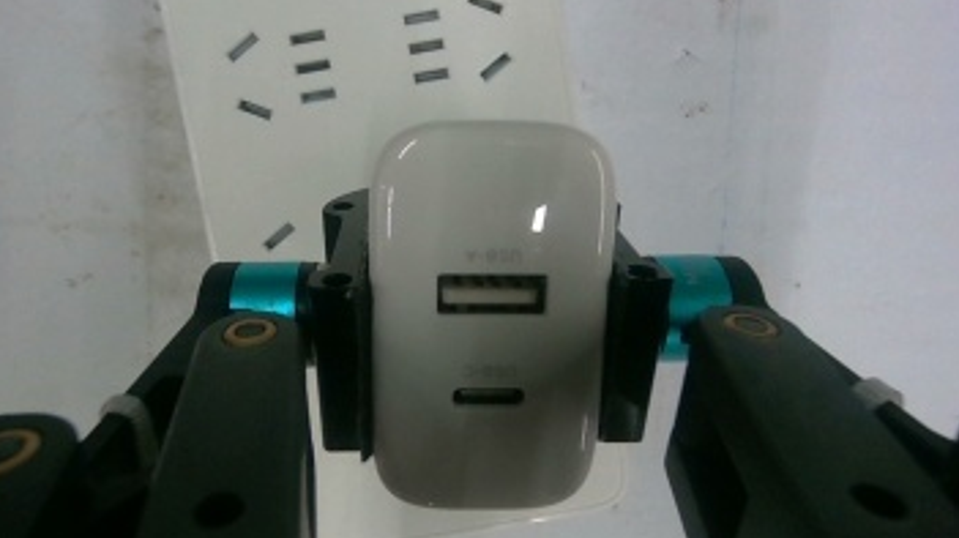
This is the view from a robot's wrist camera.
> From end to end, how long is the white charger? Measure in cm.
Roughly 6.0 cm
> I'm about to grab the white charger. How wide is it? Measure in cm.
Roughly 3.5 cm
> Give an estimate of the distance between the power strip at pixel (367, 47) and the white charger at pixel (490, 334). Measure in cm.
Roughly 7.4 cm
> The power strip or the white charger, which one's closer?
The white charger
